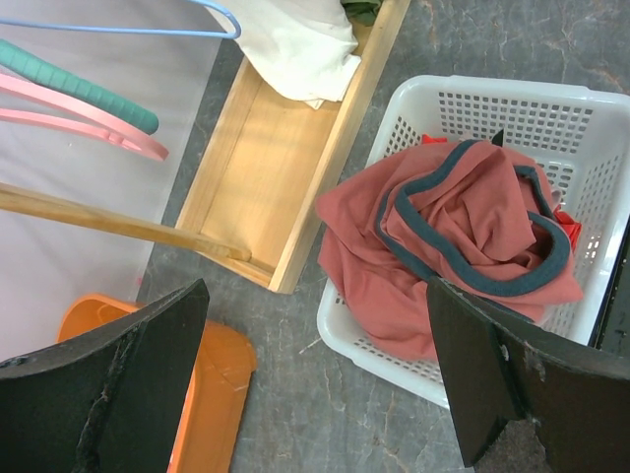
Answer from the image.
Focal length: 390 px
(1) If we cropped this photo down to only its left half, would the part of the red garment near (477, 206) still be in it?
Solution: no
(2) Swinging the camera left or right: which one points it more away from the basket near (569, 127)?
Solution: left
